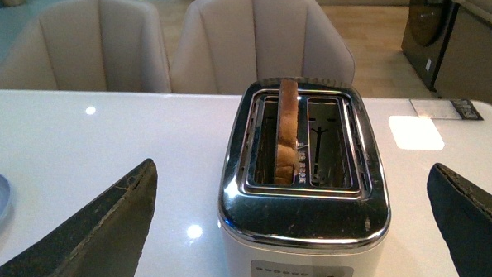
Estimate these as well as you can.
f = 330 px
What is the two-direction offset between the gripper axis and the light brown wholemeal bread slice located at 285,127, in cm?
Right 1.2 cm; down 11.1 cm
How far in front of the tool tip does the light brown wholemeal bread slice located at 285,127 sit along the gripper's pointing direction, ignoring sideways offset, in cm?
About 18.3 cm
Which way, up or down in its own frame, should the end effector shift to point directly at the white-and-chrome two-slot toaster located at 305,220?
Down
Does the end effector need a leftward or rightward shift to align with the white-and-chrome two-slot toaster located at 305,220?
Right
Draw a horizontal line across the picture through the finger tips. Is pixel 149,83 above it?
Yes
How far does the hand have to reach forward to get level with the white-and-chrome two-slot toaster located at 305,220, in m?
About 0.104 m
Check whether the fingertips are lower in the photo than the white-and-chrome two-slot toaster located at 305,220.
No
